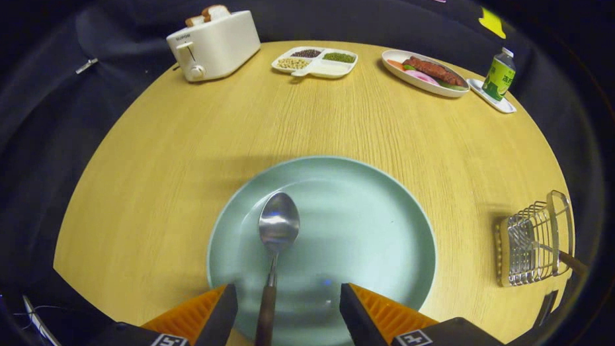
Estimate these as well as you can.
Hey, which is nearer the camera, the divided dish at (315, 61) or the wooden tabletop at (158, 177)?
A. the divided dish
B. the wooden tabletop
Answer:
B. the wooden tabletop
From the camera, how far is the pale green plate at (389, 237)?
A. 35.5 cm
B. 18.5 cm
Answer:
B. 18.5 cm
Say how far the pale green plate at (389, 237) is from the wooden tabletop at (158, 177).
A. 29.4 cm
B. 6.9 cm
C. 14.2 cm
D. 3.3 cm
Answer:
A. 29.4 cm
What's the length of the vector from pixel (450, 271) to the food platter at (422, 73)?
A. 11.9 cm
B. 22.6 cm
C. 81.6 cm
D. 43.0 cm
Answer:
D. 43.0 cm
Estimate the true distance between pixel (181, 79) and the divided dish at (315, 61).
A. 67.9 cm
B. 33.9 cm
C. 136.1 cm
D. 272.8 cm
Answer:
B. 33.9 cm
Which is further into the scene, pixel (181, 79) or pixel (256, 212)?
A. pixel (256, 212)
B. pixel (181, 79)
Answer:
B. pixel (181, 79)
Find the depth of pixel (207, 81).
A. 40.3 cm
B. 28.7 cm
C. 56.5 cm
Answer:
A. 40.3 cm
